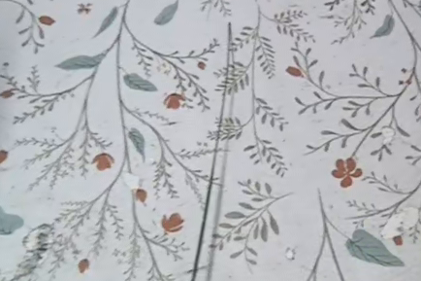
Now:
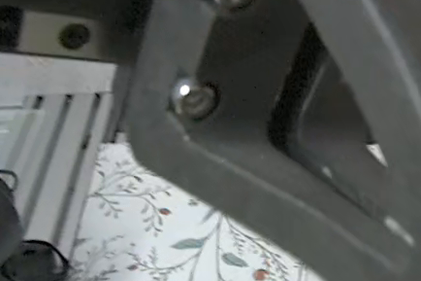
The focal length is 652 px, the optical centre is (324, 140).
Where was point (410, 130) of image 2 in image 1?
moved
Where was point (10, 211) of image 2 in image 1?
out of view
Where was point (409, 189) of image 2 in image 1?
moved
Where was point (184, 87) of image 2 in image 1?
moved
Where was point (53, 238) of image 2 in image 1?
out of view
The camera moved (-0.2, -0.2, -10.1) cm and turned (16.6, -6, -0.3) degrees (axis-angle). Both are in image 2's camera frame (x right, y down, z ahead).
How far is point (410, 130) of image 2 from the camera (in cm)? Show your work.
Match in image 1: it moved, so can't triangulate
Estimated depth ≈ 8.0 cm
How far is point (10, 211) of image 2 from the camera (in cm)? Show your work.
Match in image 1: out of view, so can't triangulate
Estimated depth ≈ 38.6 cm
